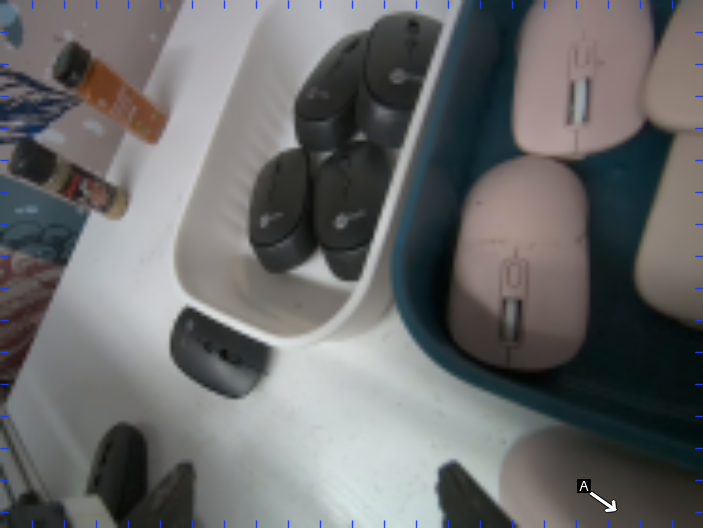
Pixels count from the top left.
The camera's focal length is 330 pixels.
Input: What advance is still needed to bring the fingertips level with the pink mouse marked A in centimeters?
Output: 1.3 centimetres
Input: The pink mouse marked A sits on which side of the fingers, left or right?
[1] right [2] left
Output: [1]
